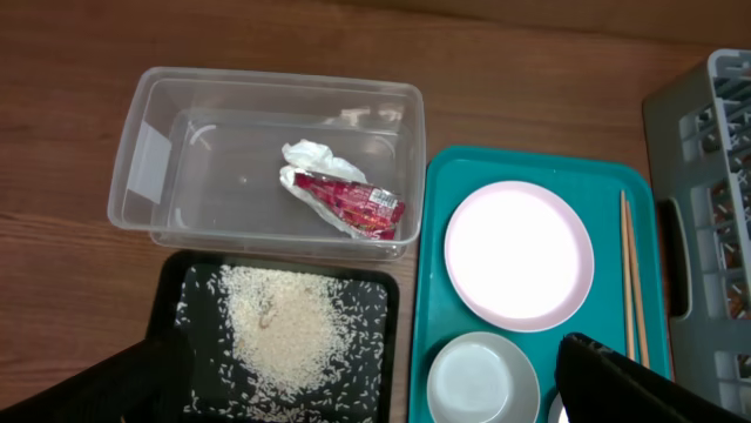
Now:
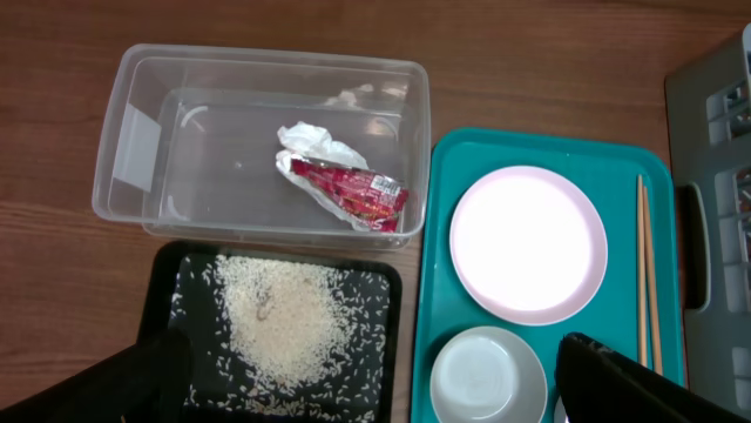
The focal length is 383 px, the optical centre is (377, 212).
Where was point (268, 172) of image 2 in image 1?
[271, 186]
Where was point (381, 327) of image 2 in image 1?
[380, 335]
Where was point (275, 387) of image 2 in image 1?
[275, 394]
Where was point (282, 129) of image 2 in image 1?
[286, 146]
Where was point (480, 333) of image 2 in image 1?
[474, 340]
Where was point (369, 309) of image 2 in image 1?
[367, 317]
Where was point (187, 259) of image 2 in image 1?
[192, 269]
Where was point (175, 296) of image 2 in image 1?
[180, 305]
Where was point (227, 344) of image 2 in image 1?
[229, 352]
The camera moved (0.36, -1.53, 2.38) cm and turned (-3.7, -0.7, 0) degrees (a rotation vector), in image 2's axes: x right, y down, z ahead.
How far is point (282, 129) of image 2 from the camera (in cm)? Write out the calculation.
Match in image 1: (286, 146)
Lens distortion: small
Without the rotation = (286, 146) rotated by (3.7, 0.7, 0) degrees = (290, 120)
Disparity in y = 120 - 129 = -9 px, too small to triangulate
Depth by eye ≈ 44.0 cm
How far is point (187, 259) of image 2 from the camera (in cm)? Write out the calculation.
Match in image 1: (192, 269)
Lens distortion: small
Without the rotation = (192, 269) rotated by (3.7, 0.7, 0) degrees = (199, 244)
Disparity in y = 244 - 259 = -15 px
Pixels from centre = 244 - 212 = 32 px
Depth = (focal length * move down - pixels from centre * move ahead) / disparity = (383 * (-1.53) - 32 * 2.38) / (-15) = (-585.99 - 76.16) / (-15) = -662.15 / (-15) = 44.1 cm
